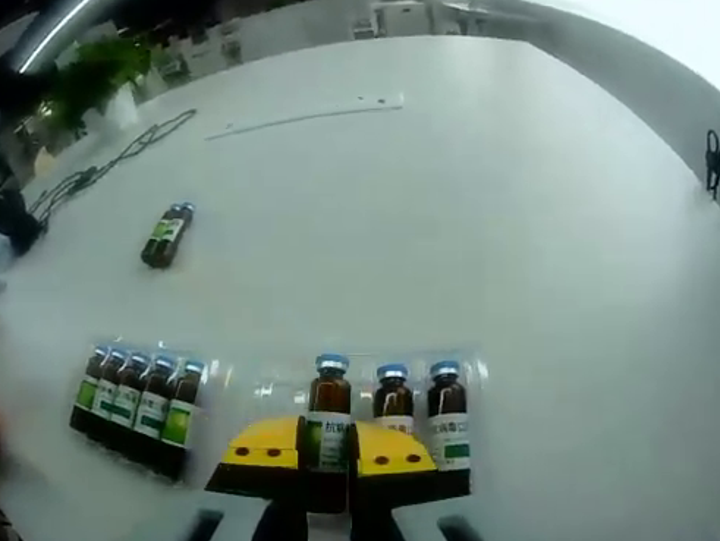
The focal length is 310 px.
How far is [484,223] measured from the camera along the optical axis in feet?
0.699

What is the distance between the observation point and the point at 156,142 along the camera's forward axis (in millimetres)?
459

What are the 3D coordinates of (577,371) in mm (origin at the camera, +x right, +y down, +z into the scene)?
(123, 56, 137)

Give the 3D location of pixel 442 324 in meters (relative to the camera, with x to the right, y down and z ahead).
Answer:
(0.047, 0.030, 0.170)

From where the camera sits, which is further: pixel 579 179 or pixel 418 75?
pixel 418 75

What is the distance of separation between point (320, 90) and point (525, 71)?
1.301 ft

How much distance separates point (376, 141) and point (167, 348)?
0.887ft

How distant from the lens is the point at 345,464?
3.82 inches

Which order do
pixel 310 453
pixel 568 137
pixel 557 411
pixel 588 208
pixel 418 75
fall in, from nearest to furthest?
1. pixel 310 453
2. pixel 557 411
3. pixel 588 208
4. pixel 568 137
5. pixel 418 75

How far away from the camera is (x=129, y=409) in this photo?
5.23 inches

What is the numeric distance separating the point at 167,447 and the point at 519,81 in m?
0.625

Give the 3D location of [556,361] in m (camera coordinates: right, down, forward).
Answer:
(0.111, 0.050, 0.144)

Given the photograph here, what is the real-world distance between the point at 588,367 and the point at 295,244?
0.213m

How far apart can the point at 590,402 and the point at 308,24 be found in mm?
1292

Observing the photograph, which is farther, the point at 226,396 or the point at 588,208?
the point at 588,208

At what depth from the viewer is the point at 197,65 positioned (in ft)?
10.818

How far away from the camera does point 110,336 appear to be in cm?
19.2

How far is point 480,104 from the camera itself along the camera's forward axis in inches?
13.54

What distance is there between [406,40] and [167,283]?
81.9cm

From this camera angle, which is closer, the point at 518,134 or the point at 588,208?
the point at 588,208

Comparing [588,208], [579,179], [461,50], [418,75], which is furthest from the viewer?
[461,50]

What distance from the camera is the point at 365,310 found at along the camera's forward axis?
7.19 inches

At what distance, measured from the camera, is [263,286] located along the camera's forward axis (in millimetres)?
204
